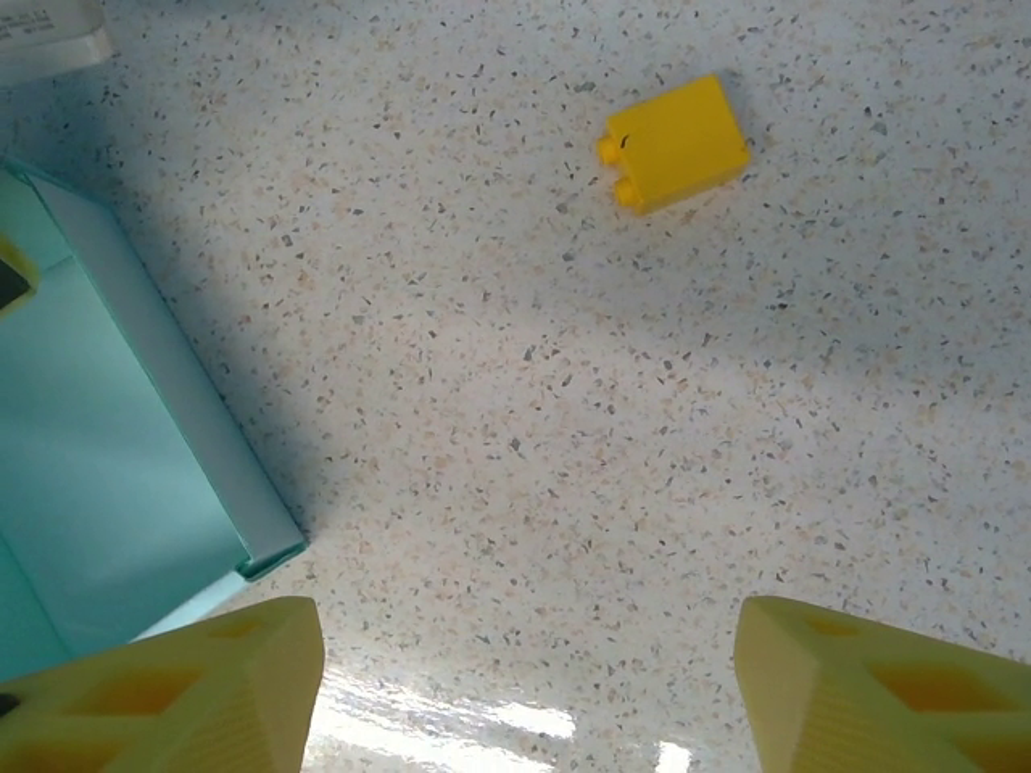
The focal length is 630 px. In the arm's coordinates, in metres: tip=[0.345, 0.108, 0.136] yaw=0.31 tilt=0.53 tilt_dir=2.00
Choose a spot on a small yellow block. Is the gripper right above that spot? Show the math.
Small yellow block: pixel (672, 142)
Going straight down, the gripper lands at: (551, 518)
Offset right in the picture ~ 0.042 m
Offset up in the picture ~ 0.123 m
Picture right, in the arm's axes = (cos(yaw), sin(yaw)) = (cos(0.31), sin(0.31)) = (0.952, 0.305)
Picture up, in the arm's axes = (-sin(yaw), cos(yaw)) = (-0.305, 0.952)
Move = offset right * picture right + offset up * picture up = 0.042 * (0.952, 0.305) + 0.123 * (-0.305, 0.952) = (0.002, 0.130) m
Target = tip + move = (0.345, 0.108) + (0.002, 0.130) = (0.347, 0.238) m
Distance to move = sqrt(0.002**2 + 0.130**2) = 0.130 m
Lined up (within 0.02 m)? 0.130 >= 0.02, so no
